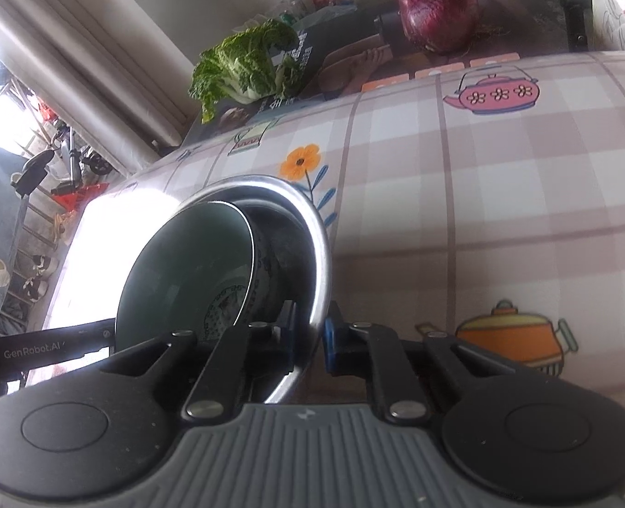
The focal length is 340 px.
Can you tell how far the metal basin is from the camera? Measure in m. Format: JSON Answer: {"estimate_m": 0.137}
